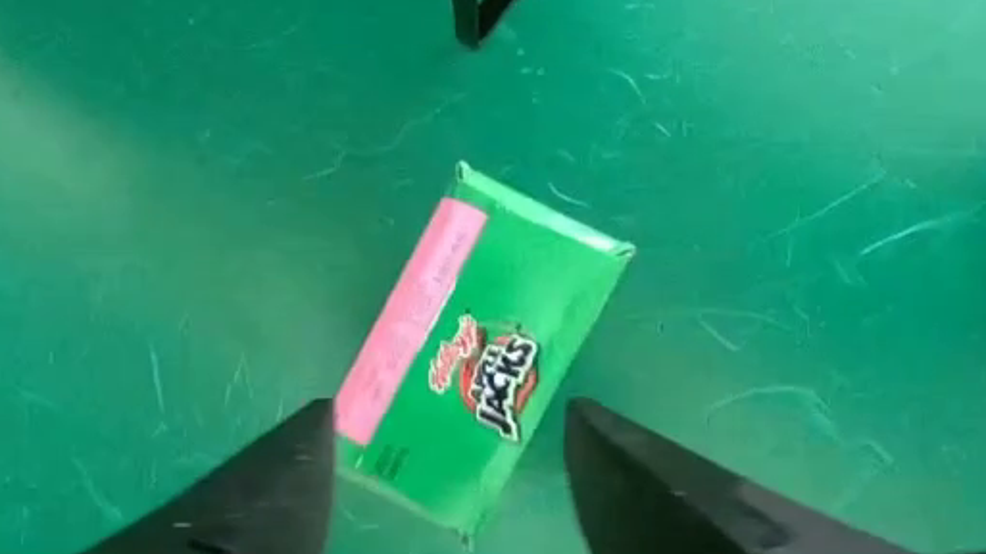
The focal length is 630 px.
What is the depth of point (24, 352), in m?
0.287
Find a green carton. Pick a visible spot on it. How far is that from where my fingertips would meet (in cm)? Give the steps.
Where the fingertips would meet: at (468, 433), depth: about 10.9 cm
Green carton: at (510, 274), depth: about 13.3 cm
Ahead = object depth - fingertip depth = 13.3 - 10.9 = 2.4 cm
Right of the fingertips: about 1.1 cm
Down from the fingertips: about -2.9 cm
Total distance = sqrt(ahead^2 + right^2 + down^2) = sqrt(2.4^2 + 1.1^2 + (-2.9)^2) = 3.9 cm
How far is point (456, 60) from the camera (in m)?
0.263
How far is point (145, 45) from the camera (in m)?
0.285
